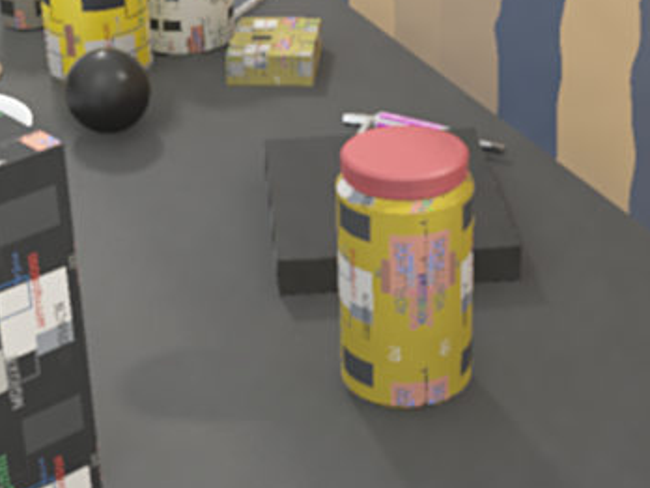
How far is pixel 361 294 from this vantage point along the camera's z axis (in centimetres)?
90.9

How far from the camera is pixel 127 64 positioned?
126.3 centimetres

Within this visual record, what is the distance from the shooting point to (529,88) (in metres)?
1.28

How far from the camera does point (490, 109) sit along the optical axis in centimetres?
135.0

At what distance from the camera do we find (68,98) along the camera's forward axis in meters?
1.27
